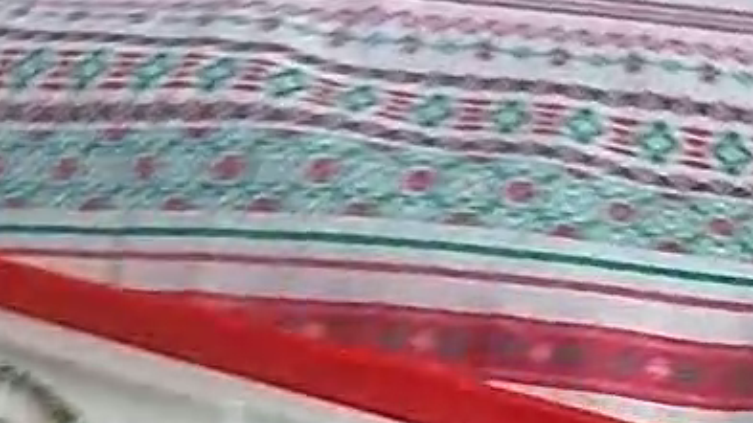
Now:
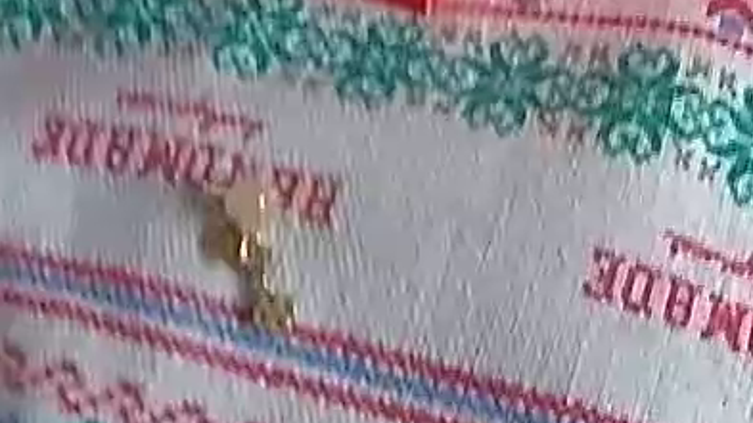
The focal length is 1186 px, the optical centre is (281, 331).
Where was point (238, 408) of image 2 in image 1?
out of view
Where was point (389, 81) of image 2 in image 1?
out of view
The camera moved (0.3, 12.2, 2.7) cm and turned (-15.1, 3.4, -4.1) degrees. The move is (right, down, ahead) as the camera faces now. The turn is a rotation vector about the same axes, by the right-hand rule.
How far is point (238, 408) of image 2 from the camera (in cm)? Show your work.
In image 1: out of view, so can't triangulate
Estimated depth ~ 13.5 cm
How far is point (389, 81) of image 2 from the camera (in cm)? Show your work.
In image 1: out of view, so can't triangulate
Estimated depth ~ 15.1 cm
